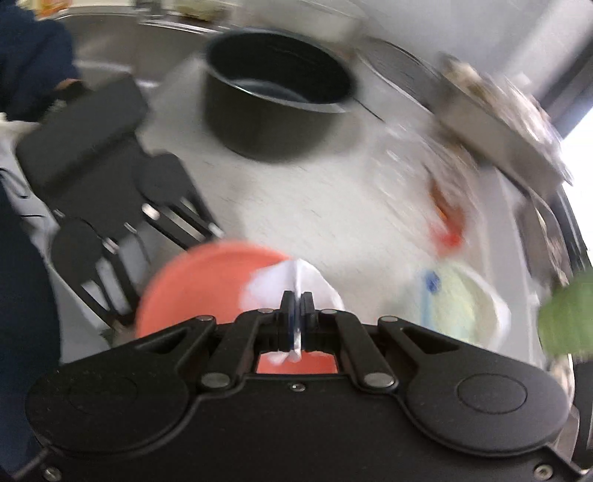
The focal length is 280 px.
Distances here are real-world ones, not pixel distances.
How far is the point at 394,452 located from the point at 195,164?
12.81 inches

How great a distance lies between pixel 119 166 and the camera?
0.163m

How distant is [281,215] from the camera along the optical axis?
30.6 cm

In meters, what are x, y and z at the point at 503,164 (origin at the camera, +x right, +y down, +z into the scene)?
(0.337, -0.122, 0.351)

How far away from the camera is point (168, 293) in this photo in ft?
0.569

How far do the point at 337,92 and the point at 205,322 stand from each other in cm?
35.9

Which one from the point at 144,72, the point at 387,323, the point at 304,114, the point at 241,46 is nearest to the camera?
the point at 387,323

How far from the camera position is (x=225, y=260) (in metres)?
0.192

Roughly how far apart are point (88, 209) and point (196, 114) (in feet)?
0.807

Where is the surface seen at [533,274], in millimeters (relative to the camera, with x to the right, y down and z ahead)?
(303, 47, 257)

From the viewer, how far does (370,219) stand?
346mm

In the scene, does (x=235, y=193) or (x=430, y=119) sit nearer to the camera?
(x=235, y=193)

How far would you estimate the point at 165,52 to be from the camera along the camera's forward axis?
529 millimetres

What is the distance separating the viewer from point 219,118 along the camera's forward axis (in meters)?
0.291

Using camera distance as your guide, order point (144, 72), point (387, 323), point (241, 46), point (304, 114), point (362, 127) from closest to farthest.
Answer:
1. point (387, 323)
2. point (304, 114)
3. point (241, 46)
4. point (362, 127)
5. point (144, 72)

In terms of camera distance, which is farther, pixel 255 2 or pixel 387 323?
pixel 255 2

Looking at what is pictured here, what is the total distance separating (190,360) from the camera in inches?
2.53

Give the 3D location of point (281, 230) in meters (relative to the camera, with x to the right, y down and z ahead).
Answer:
(-0.018, -0.008, 0.297)

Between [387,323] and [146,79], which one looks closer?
[387,323]

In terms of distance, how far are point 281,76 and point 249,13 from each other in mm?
200

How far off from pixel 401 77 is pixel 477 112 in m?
0.196

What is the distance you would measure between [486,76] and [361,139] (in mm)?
271

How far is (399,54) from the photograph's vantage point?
0.490 m
